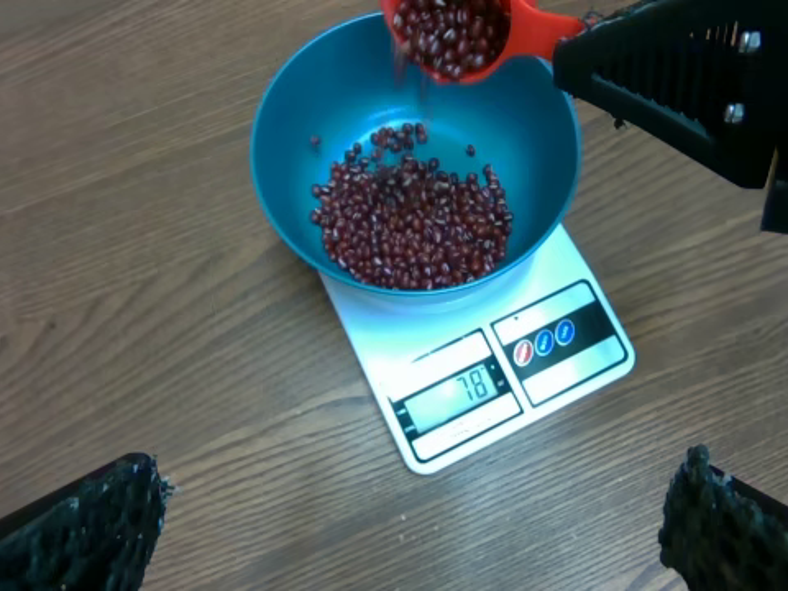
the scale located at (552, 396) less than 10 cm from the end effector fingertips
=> no
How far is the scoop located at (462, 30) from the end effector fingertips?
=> 17.7 cm
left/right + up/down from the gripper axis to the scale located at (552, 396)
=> 7.7 cm to the right, 12.0 cm down
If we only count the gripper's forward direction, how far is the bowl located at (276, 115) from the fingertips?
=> 22.8 cm
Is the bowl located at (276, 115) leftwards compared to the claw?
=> yes
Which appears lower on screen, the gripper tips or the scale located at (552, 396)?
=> the gripper tips
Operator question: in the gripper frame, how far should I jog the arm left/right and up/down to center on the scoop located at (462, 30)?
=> 1.6 cm to the right, 7.4 cm up
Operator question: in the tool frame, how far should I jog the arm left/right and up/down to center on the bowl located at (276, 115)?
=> 7.8 cm to the left, 3.4 cm up
